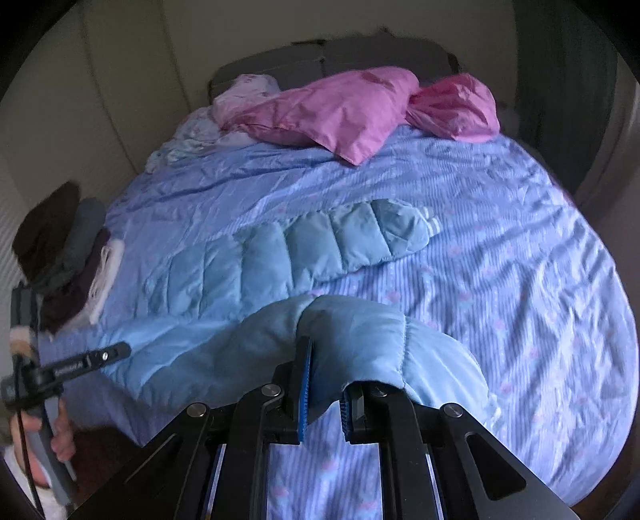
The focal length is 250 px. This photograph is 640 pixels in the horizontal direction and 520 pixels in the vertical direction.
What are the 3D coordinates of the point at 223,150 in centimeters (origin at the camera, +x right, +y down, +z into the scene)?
(-31.7, -39.4, 65.9)

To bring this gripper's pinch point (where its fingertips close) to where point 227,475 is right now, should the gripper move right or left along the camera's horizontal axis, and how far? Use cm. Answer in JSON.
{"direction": "left", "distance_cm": 2.4}

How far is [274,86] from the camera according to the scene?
1066mm

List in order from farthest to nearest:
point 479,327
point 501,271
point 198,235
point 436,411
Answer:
point 198,235, point 501,271, point 479,327, point 436,411

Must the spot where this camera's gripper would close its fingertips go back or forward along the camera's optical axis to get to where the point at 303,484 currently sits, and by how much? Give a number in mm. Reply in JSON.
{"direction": "forward", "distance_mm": 69}

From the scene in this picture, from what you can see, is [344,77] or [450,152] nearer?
[450,152]

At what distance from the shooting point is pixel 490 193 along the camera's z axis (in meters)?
0.398

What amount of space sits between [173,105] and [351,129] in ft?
6.894

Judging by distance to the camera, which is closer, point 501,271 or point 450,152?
point 501,271

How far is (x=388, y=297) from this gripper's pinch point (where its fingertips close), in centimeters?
20.1

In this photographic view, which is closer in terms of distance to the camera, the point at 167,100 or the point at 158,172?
the point at 158,172

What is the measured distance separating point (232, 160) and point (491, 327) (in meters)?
0.693

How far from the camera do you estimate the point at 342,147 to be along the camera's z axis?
50.9 centimetres

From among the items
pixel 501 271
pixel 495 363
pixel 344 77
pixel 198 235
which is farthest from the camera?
pixel 344 77

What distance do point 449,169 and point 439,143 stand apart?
4.53 inches

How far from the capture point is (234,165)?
1.894ft

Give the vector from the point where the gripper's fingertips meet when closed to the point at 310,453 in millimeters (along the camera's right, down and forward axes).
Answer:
(-15, 155, 88)

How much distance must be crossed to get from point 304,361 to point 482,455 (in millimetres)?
75

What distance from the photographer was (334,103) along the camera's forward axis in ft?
1.671

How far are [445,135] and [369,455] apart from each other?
0.731 m

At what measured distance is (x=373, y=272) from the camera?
1.117 feet

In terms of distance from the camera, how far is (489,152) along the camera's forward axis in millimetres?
504

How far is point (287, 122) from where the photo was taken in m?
0.555

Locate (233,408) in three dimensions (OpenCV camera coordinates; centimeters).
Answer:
(-3.1, 4.6, 7.2)

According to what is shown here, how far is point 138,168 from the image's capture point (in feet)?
4.419

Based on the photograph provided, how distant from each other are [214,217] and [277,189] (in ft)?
0.477

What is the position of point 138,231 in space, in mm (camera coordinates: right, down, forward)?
(-504, -122, 526)
